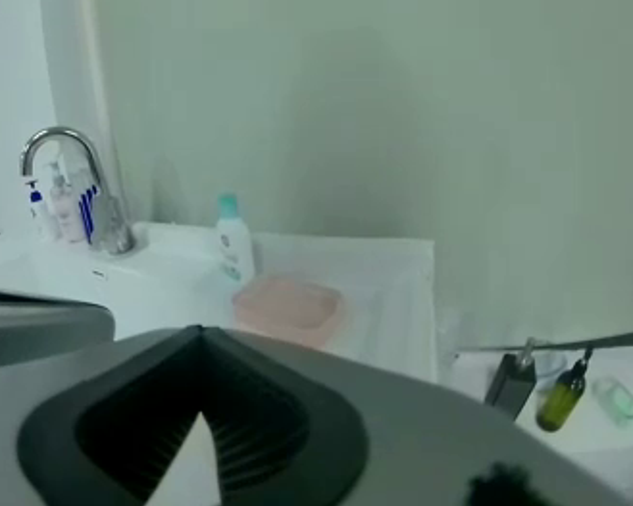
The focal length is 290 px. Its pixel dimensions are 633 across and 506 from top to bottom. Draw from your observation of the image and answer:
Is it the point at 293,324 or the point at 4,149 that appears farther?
the point at 4,149

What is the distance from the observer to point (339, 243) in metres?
0.40

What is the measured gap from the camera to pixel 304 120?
50.7 cm

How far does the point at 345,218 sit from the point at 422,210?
139mm

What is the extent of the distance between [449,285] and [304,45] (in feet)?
1.70

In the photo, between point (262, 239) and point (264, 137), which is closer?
point (262, 239)

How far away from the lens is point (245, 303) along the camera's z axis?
353 millimetres

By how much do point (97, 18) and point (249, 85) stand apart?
0.54m

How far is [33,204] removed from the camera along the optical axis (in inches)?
18.95

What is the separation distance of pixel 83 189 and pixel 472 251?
28.62 inches

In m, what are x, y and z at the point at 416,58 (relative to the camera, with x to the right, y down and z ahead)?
(0.185, -0.300, 0.429)

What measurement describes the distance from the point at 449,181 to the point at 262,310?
0.38 m

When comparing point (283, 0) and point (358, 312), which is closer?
point (358, 312)

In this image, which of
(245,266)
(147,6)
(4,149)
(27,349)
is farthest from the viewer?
(4,149)

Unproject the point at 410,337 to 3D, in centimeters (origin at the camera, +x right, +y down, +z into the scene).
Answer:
(9.1, 8.0, 29.4)

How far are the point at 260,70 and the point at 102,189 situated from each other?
0.38 m

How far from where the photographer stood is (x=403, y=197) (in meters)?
0.54

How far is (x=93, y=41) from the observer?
0.49 meters

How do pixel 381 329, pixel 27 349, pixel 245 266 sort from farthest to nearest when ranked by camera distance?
pixel 245 266 > pixel 381 329 > pixel 27 349

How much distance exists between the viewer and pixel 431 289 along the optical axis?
34.6 cm

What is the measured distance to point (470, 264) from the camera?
570 mm

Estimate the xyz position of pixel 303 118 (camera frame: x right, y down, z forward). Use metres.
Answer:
(-0.014, -0.242, 0.505)

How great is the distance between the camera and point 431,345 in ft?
0.92
